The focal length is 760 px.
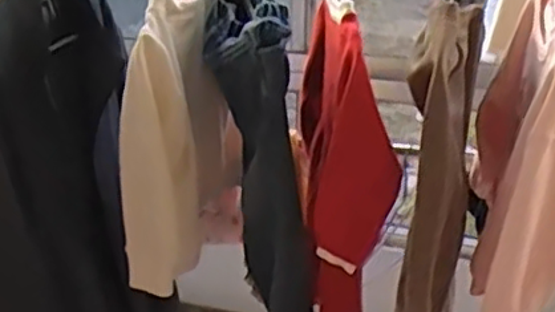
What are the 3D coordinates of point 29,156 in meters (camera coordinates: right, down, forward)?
(-0.383, 0.000, 1.159)

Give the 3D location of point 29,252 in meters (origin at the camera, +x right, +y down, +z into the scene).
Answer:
(-0.405, 0.158, 1.219)

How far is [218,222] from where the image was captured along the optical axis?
156.3 centimetres

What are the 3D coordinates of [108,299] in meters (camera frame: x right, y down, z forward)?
(-0.307, 0.260, 1.359)

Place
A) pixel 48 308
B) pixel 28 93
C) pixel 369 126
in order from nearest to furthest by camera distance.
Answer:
pixel 369 126, pixel 28 93, pixel 48 308

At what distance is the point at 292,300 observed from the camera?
113.0 centimetres

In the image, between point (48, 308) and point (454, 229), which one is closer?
point (454, 229)

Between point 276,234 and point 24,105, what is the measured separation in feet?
1.37

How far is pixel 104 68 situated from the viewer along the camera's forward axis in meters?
1.27

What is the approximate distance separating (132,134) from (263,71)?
0.20 meters

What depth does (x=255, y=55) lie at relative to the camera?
97.5 cm

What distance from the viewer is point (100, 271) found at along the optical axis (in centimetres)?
132.8

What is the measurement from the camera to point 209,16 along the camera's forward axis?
1.16 m

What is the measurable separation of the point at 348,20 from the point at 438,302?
41.6 centimetres

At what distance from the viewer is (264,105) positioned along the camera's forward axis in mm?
1010

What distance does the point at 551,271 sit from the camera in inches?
38.93

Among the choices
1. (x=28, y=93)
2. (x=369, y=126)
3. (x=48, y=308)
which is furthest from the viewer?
(x=48, y=308)

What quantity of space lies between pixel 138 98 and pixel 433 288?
476 millimetres

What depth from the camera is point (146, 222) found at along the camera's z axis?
3.506 ft

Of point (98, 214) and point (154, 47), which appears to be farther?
point (98, 214)

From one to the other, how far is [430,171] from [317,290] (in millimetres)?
290

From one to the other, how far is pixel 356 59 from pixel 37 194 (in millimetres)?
571

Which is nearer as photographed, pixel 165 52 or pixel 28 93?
pixel 165 52
